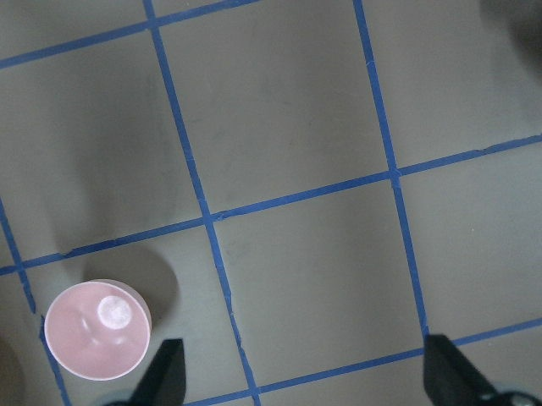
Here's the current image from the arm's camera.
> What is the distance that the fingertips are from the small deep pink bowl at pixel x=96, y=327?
Approximately 16.8 inches.
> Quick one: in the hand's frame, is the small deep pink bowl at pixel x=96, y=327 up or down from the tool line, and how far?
5.3 inches down.
